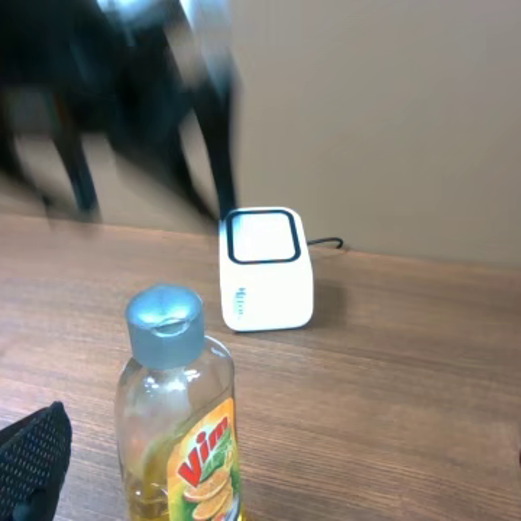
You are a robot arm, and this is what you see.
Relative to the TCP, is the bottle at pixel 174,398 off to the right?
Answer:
No
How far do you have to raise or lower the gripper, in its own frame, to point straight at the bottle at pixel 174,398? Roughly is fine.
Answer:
It's 6 centimeters down.
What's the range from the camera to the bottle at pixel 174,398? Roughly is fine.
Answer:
Looks like 20 centimeters.
